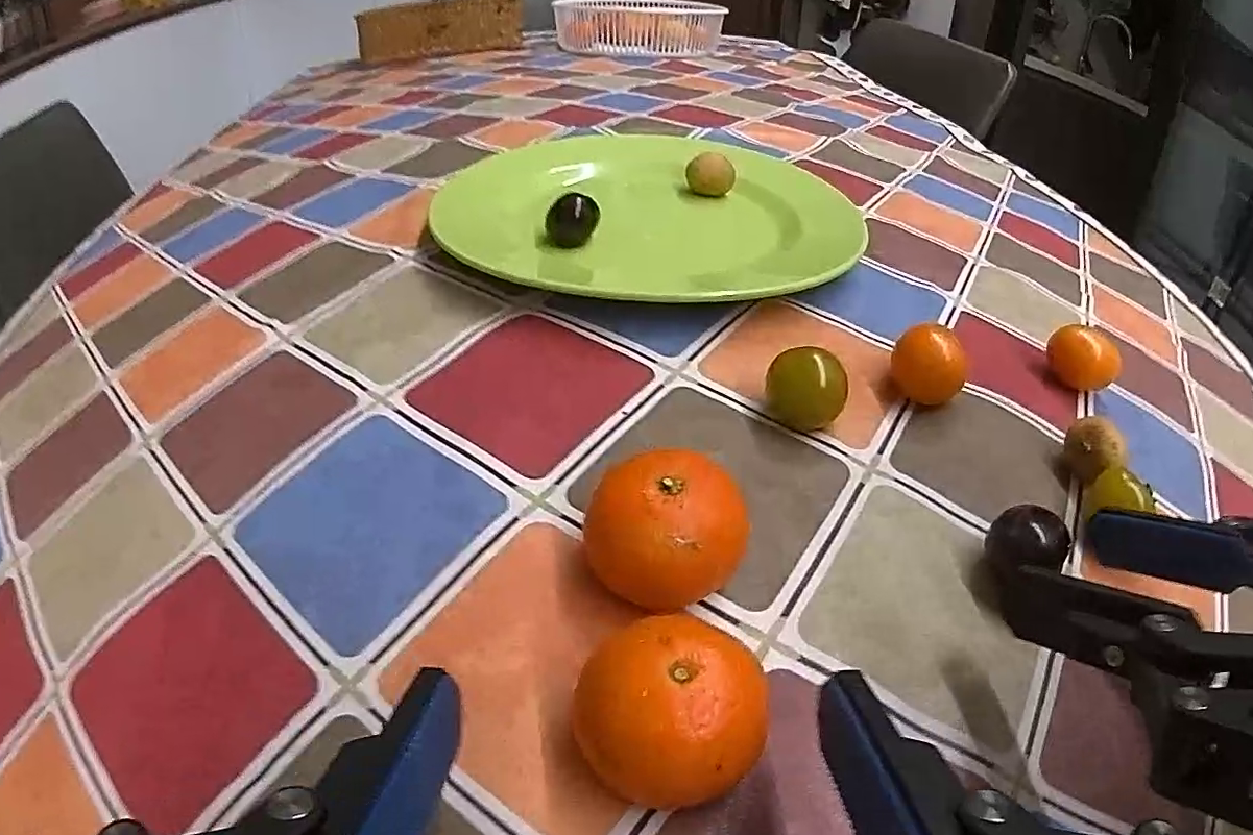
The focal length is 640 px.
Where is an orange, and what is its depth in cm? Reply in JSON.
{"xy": [672, 696], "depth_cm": 11.4}
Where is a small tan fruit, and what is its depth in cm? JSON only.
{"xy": [1094, 447], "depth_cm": 18.7}
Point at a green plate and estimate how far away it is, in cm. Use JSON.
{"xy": [781, 230], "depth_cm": 30.3}
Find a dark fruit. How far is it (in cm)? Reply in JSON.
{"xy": [1025, 536], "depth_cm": 15.8}
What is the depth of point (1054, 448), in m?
0.215
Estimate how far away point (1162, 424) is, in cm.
23.6
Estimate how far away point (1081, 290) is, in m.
0.322
